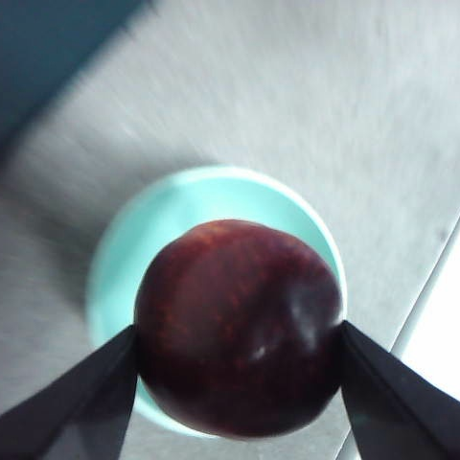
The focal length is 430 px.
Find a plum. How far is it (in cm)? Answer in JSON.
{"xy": [241, 329], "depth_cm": 9.7}
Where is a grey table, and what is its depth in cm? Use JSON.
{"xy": [329, 104], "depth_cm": 30.0}
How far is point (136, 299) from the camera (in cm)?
11.4
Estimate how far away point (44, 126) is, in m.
0.246
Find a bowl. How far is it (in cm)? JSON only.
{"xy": [119, 259], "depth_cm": 20.8}
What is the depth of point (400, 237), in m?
0.298
